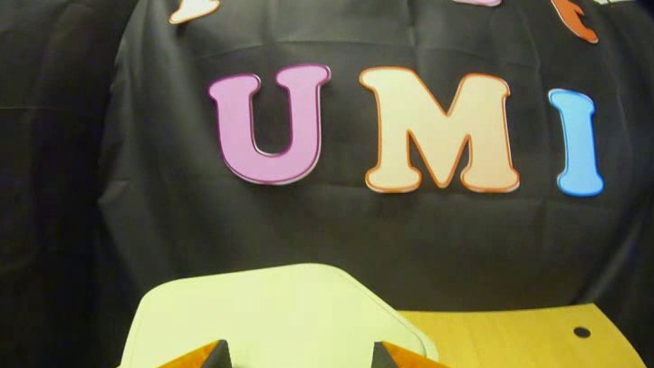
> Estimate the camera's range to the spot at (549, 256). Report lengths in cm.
The range from the camera to the spot at (549, 256) is 53.8 centimetres.
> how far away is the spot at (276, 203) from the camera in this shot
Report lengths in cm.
The spot at (276, 203) appears at a camera distance of 66.7 centimetres.
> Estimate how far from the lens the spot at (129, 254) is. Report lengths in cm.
The spot at (129, 254) has a depth from the camera of 65.6 centimetres.
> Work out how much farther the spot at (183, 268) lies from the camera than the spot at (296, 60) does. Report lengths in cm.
Measured from the camera, the spot at (183, 268) sits behind the spot at (296, 60) by 11.6 centimetres.
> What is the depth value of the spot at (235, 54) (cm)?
The spot at (235, 54) sits 62.7 centimetres from the camera.
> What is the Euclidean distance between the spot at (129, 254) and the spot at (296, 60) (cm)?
Straight-line distance, the spot at (129, 254) to the spot at (296, 60): 72.8 centimetres.
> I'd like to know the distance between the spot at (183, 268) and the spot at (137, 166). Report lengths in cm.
The vector from the spot at (183, 268) to the spot at (137, 166) has a length of 35.8 centimetres.
